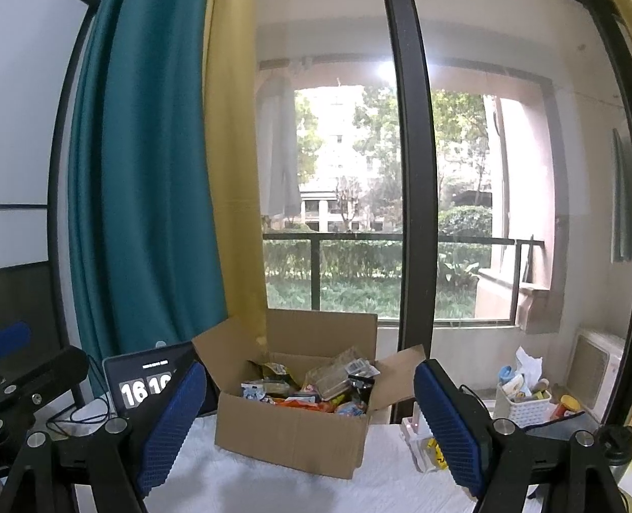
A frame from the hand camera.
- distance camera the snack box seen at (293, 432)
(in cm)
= 46.2
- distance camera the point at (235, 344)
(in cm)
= 65.2
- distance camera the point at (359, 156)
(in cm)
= 71.8
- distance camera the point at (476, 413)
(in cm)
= 7.2
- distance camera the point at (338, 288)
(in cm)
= 77.1
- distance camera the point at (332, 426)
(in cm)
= 45.4
